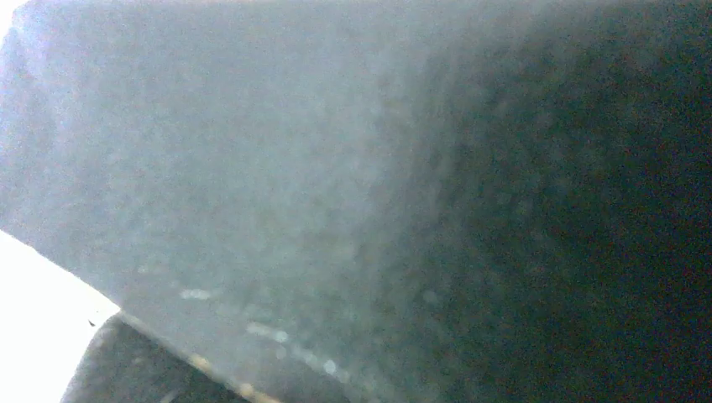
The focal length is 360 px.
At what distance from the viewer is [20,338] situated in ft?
1.469

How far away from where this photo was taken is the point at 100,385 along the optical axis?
29 millimetres

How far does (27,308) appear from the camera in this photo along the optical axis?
45.2cm

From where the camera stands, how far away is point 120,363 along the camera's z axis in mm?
31

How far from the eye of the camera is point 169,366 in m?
0.030
